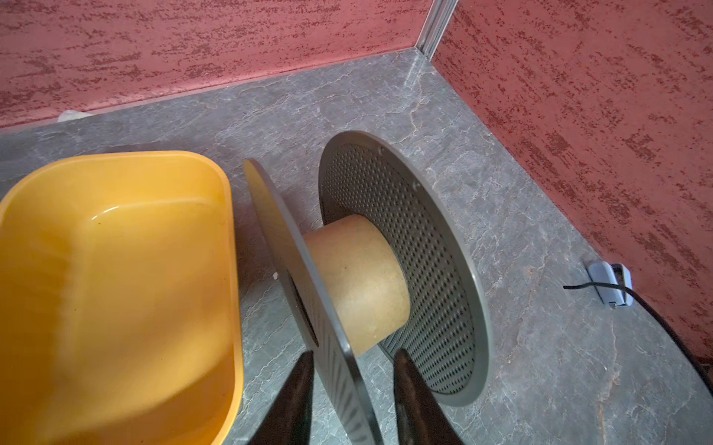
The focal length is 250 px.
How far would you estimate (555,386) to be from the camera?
11.70 inches

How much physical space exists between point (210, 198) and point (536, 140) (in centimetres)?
55.8

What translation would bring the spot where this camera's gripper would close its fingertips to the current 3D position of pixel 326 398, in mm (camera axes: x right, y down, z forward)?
(-25, 110, 148)

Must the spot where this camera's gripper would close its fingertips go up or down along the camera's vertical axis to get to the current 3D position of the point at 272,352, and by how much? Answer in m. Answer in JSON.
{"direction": "down", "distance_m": 0.072}

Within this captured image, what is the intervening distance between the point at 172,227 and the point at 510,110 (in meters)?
0.592

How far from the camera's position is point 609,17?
0.345 metres

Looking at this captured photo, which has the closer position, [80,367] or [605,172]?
[80,367]

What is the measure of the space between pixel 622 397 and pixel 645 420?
1.26 inches

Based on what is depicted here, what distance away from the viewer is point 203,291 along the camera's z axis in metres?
0.256

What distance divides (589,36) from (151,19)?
58.8 centimetres

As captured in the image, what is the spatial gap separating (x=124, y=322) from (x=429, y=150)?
0.433m

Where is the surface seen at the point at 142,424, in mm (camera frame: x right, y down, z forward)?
(-173, 156, 205)

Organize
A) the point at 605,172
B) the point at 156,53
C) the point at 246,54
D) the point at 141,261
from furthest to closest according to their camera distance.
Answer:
the point at 605,172 → the point at 246,54 → the point at 156,53 → the point at 141,261

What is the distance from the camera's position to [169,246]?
26.6 cm

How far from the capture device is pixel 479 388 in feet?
0.409

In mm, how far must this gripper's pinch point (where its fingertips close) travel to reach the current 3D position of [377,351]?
196

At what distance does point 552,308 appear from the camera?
341mm

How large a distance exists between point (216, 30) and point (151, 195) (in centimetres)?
22.6

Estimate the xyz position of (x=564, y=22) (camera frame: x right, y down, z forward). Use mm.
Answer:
(322, -285, 383)

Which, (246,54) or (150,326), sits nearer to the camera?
(150,326)

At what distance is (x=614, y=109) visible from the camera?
374 mm

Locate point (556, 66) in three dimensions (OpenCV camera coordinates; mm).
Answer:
(332, -236, 411)

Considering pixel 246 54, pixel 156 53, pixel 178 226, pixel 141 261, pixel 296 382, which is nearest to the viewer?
pixel 296 382

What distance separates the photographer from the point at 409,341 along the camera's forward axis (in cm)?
17.0

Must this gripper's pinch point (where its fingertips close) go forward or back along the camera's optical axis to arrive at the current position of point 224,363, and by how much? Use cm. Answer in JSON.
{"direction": "forward", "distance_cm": 14.1}

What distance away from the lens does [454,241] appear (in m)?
0.110

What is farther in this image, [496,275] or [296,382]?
[496,275]
